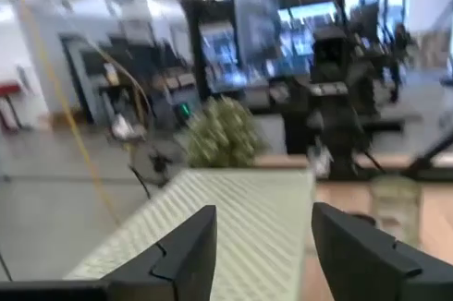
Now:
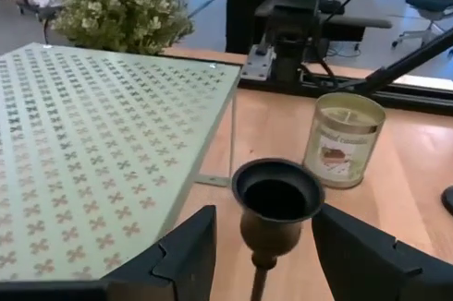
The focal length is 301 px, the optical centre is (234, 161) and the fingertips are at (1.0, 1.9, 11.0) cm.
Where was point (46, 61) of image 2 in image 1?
[200, 182]
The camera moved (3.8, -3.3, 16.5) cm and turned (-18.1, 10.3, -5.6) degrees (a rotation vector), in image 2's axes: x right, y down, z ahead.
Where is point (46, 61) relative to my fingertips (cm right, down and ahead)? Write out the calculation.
In image 1: (200, 182)
Lens distortion: small
Without the rotation = (200, 182) rotated by (18.1, -10.3, 5.6) degrees = (144, 78)
Parallax in x = 144 − 46 = 98 px
Pixels from centre = 144 − 234 = -90 px
Depth = (focal length × move right − pixels from centre × move ahead) / parallax = (301 × 3.8 − (-90) × 16.5) / 98 = (1143.8 − (-1485)) / 98 = 2628.8 / 98 = 26.8 cm
Right of the camera ≈ -17.0 cm
Down from the camera ≈ -9.0 cm
From the fingertips = (right, down, depth) − fingertips = (-17.0, -9.0, 26.8) − (1.0, 1.9, 11.0) = (-18.0, -10.9, 15.8) cm
Is that point where the fingertips would close? no
